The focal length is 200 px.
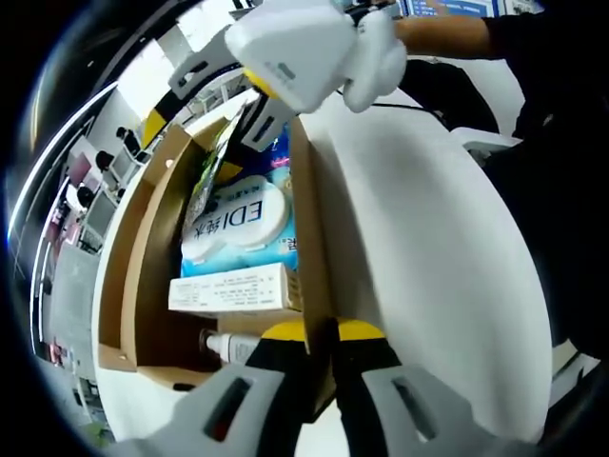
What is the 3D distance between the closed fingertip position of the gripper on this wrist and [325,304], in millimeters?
9

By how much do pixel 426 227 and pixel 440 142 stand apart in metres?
0.132

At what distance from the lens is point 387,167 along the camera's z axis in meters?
0.213

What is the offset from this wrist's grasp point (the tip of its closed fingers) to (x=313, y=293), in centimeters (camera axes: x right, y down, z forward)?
(-0.1, -1.4, -1.2)

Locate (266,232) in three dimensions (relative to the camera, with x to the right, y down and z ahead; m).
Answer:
(-0.037, 0.002, 0.135)

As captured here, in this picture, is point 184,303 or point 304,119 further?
point 304,119

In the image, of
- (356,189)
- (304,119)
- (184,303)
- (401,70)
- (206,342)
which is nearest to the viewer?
(401,70)

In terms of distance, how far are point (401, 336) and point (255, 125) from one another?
0.211 metres

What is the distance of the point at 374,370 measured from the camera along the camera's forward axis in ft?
0.194

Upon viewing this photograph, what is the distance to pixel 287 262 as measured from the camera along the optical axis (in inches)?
5.21

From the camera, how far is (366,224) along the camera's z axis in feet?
0.615

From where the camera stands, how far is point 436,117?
23.9 cm

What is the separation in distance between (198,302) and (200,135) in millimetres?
236

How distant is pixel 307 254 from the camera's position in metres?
0.123

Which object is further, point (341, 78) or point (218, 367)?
point (218, 367)

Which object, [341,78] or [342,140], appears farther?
[342,140]

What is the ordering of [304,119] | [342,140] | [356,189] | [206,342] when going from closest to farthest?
[206,342] → [356,189] → [342,140] → [304,119]

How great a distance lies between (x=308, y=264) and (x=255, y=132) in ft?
0.402

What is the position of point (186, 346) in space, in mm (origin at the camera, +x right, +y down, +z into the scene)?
(-130, 113, 140)

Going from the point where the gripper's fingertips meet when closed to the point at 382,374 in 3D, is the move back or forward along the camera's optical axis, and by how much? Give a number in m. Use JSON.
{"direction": "back", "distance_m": 0.069}

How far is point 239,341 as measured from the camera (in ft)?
0.433

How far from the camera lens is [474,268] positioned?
135 millimetres

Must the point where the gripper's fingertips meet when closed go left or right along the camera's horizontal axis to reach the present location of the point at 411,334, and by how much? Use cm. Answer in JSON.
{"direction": "right", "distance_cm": 7.4}

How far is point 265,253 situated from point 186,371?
12.9 centimetres

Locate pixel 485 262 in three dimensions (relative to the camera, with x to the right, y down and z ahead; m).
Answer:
(0.150, 0.029, 0.133)

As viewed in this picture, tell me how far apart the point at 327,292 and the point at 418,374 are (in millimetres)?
98

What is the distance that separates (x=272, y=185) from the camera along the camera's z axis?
157 millimetres
